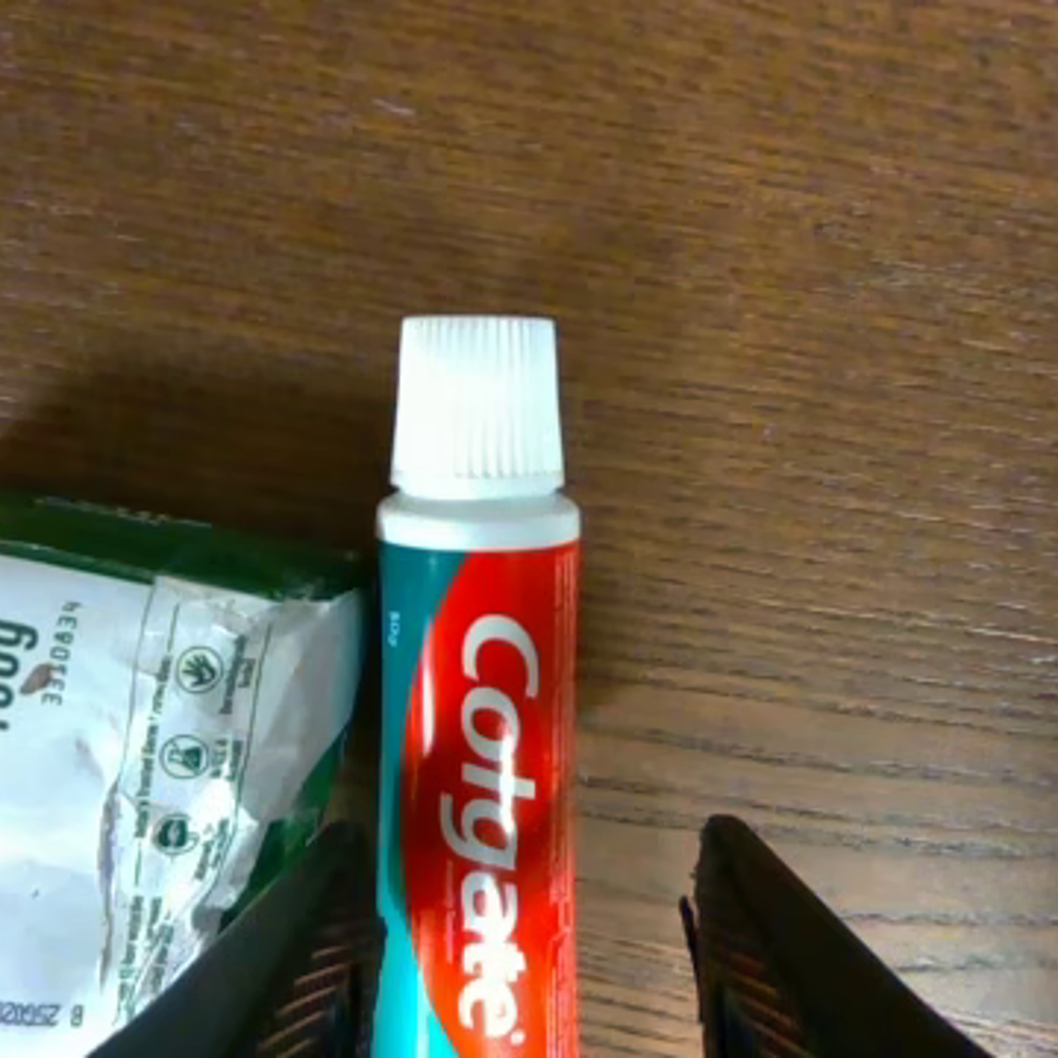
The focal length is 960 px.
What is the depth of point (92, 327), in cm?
11.4
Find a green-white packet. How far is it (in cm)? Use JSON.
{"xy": [66, 665], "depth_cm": 8.7}
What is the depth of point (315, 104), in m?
0.111
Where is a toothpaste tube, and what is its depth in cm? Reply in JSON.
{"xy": [477, 518], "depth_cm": 9.2}
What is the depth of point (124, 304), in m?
0.114
